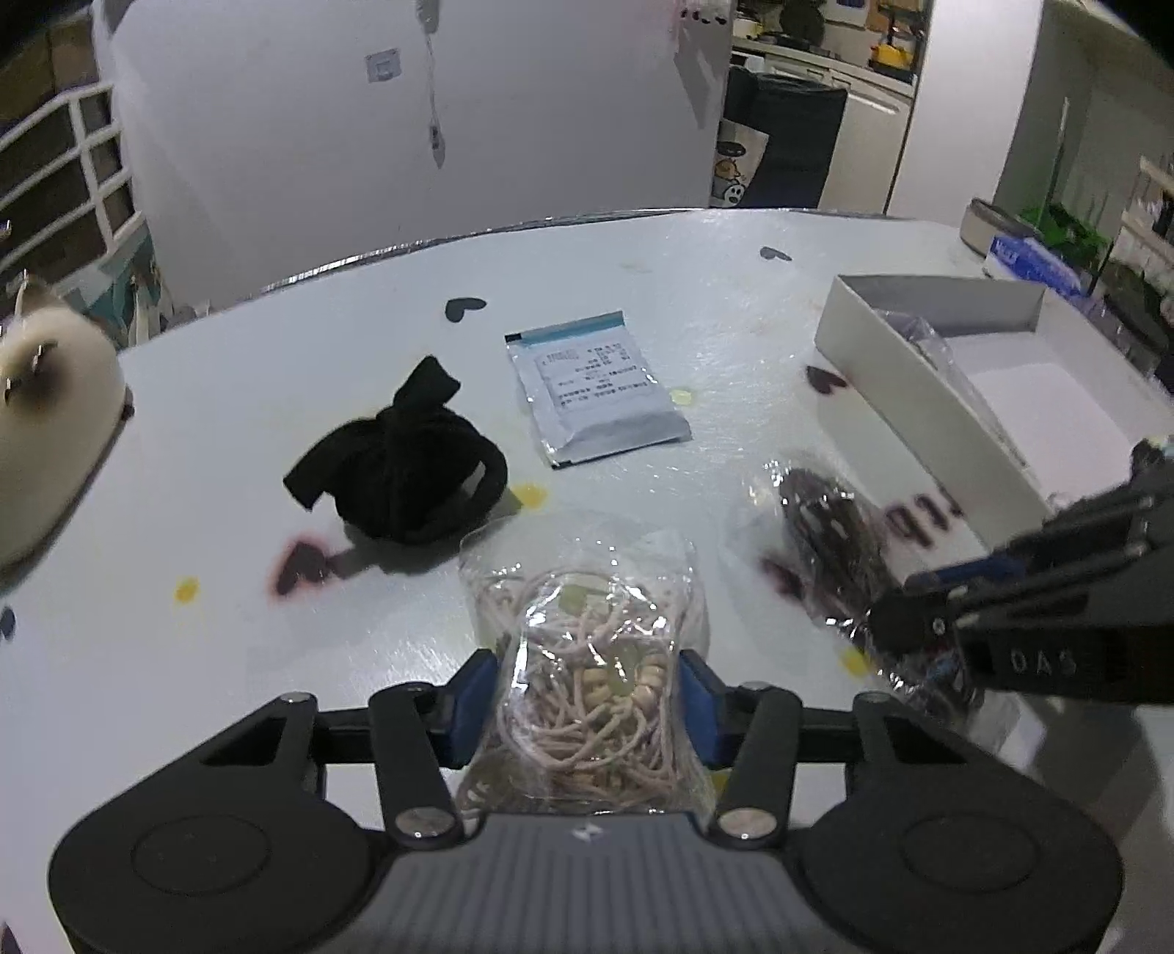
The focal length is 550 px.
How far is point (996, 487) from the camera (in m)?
0.205
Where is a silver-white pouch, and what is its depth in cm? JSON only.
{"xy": [595, 397], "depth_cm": 25.6}
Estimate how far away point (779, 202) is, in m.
1.140
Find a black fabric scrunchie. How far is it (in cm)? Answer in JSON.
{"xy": [400, 470], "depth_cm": 19.3}
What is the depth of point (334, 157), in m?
0.706
